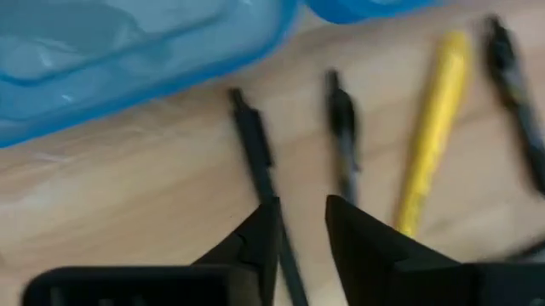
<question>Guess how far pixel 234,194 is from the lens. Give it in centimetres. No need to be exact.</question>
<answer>~14cm</answer>
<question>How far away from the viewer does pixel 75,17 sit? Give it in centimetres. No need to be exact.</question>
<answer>~11cm</answer>
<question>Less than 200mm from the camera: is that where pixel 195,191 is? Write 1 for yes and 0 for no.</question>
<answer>1</answer>
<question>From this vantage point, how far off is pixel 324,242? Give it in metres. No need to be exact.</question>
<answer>~0.16m</answer>
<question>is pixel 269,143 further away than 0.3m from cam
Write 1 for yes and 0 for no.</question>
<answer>0</answer>
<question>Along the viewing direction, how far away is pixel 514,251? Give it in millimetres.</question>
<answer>~197mm</answer>
